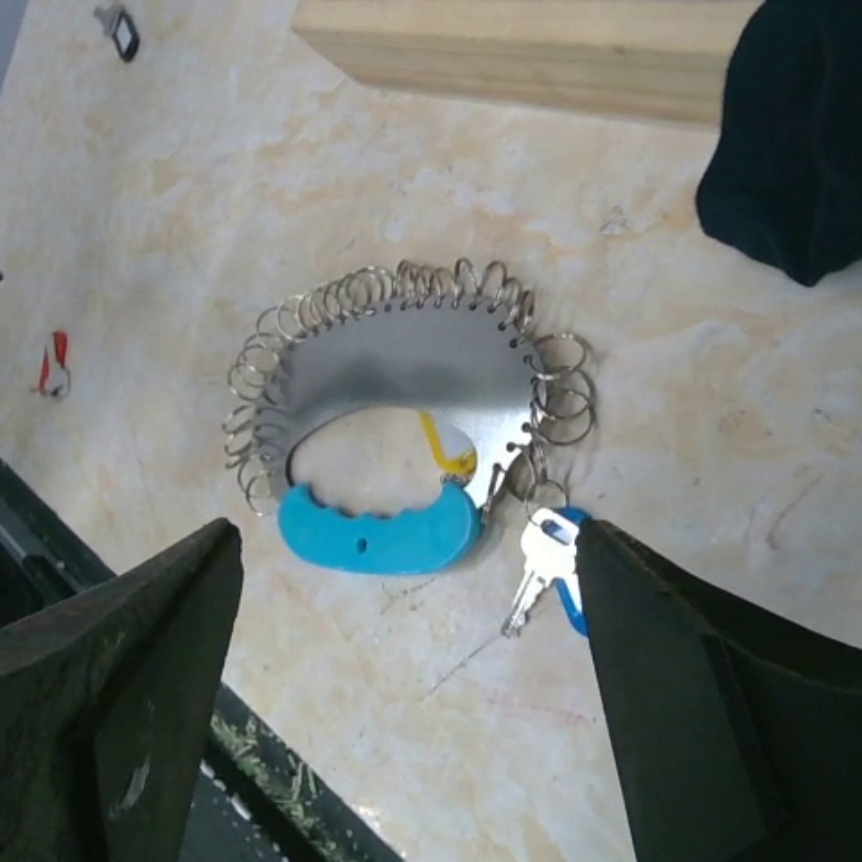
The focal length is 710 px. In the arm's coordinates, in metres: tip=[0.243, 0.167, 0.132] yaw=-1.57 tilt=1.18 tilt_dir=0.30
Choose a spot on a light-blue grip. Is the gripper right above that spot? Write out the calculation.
Light-blue grip: pixel (413, 543)
Spot straight below the gripper: (620, 555)
Offset right in the image ≈ -0.083 m
Offset up in the image ≈ 0.006 m
Image right, in the arm's axes = (cos(yaw), sin(yaw)) = (cos(-1.57), sin(-1.57)) = (0.001, -1.000)
Image up, in the arm's axes = (-sin(yaw), cos(yaw)) = (1.000, 0.001)
Move = offset right × image right + offset up × image up = -0.083 × (0.001, -1.000) + 0.006 × (1.000, 0.001) = (0.006, 0.083) m
Target = tip + move = (0.243, 0.167) + (0.006, 0.083) = (0.249, 0.250) m
Distance to move = √(0.006² + 0.083²) = 0.083 m
Lined up (within 0.02 m)? 0.083 ≥ 0.02, so no
